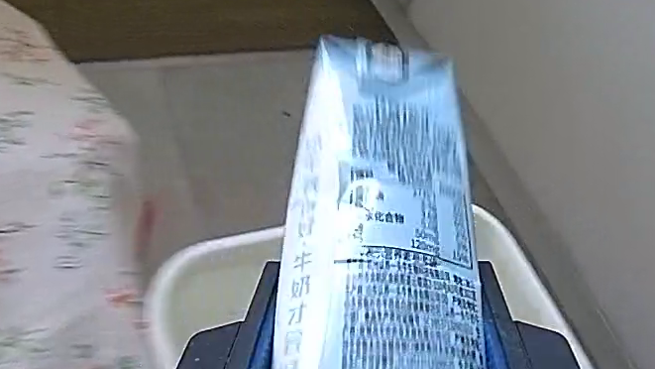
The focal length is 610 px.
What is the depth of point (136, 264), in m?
0.292
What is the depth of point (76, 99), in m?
0.371
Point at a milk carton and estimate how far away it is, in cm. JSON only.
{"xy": [382, 307], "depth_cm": 9.8}
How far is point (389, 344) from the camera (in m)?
0.093
